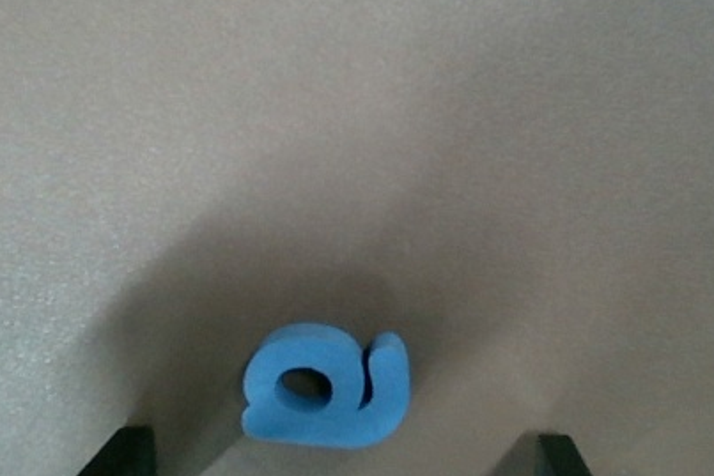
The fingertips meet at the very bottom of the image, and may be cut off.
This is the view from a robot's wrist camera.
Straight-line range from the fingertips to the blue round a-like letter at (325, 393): 3.2 cm.
